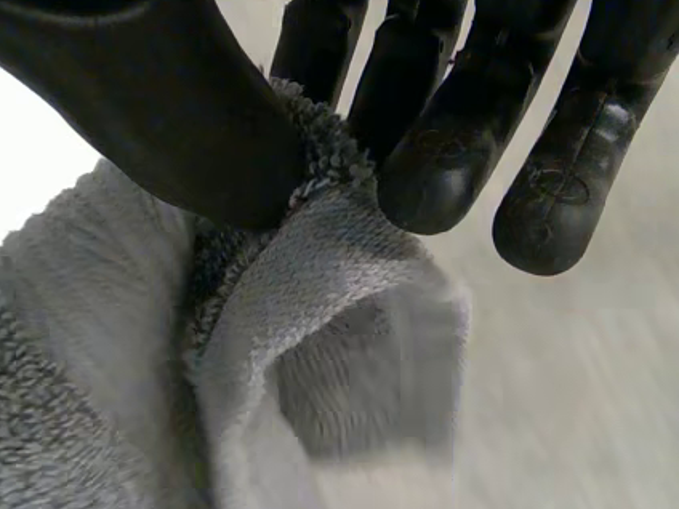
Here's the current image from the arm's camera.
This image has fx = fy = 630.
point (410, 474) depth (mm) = 620
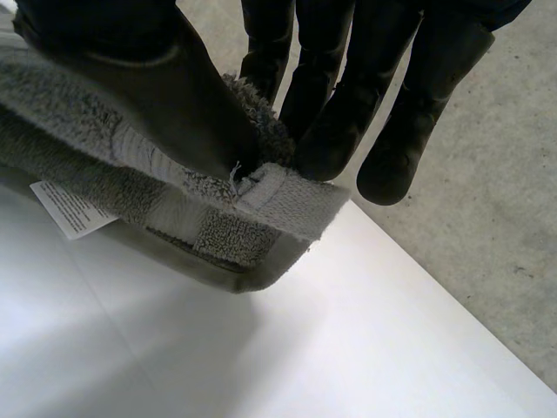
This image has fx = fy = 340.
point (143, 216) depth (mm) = 236
